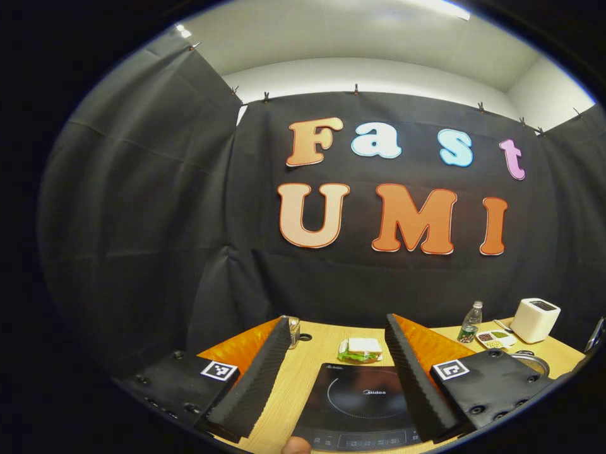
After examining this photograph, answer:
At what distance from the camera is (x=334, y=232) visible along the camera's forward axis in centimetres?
83.6

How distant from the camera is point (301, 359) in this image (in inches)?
19.68

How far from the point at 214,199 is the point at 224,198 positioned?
0.234ft

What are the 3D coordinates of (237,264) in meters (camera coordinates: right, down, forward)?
(-0.315, 0.197, 0.904)

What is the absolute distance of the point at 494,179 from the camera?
0.581m

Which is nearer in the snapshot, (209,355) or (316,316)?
(209,355)

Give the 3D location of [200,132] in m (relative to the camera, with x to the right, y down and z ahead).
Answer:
(-0.481, -0.473, 0.733)

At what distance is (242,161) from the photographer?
96.0cm

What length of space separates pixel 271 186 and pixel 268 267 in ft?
1.415

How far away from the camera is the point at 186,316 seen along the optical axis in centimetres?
62.8

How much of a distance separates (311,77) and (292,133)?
2.016 ft

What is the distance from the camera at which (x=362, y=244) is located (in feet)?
2.624

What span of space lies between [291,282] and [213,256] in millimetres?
376

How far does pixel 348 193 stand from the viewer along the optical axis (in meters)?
0.819

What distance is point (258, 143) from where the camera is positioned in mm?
978

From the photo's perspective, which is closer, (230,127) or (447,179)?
(447,179)

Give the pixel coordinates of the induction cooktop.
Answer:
[360, 403]

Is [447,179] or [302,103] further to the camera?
[302,103]
